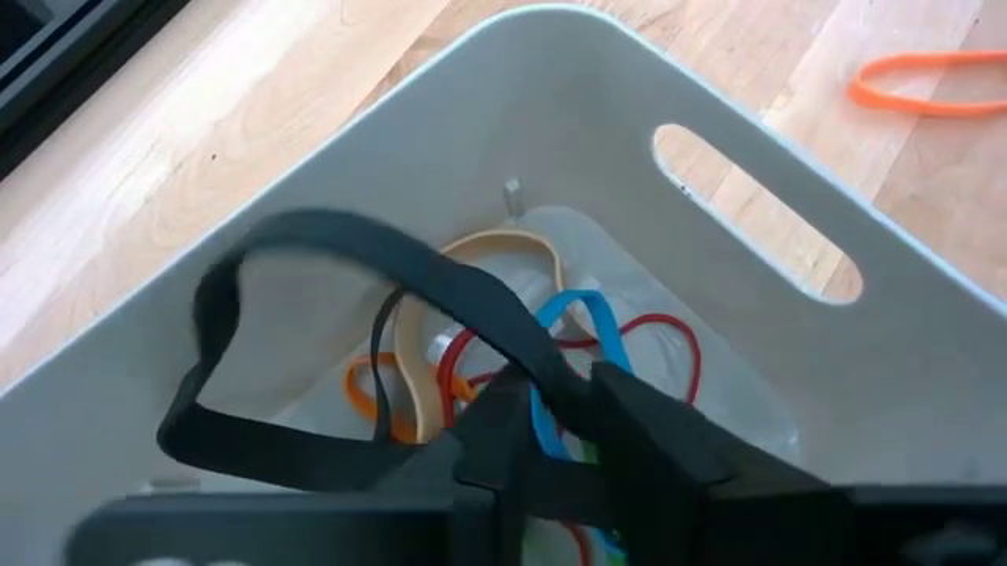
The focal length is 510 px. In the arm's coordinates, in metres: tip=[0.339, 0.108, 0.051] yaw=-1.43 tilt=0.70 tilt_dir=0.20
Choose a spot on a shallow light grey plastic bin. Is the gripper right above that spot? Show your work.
Shallow light grey plastic bin: at (537, 107)
Going straight down, the gripper lands at: (554, 376)
Gap right in the picture ≈ -0.002 m
Gap up in the picture ≈ 0.072 m
Picture right, in the arm's axes = (cos(yaw), sin(yaw)) = (cos(-1.43), sin(-1.43)) = (0.140, -0.990)
Picture up, in the arm's axes = (-sin(yaw), cos(yaw)) = (0.990, 0.140)
Move = gap right × picture right + gap up × picture up = -0.002 × (0.140, -0.990) + 0.072 × (0.990, 0.140) = (0.071, 0.012) m
New position = tip + move = (0.339, 0.108) + (0.071, 0.012) = (0.410, 0.120) m
Length of the move = √(0.071² + 0.012²) = 0.072 m
Lined up (within 0.02 m)? 0.072 ≥ 0.02, so no
